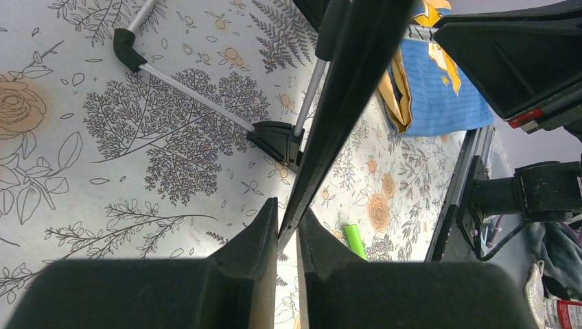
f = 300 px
Question: tool tip to the green marker, distance please
Answer: 149 millimeters

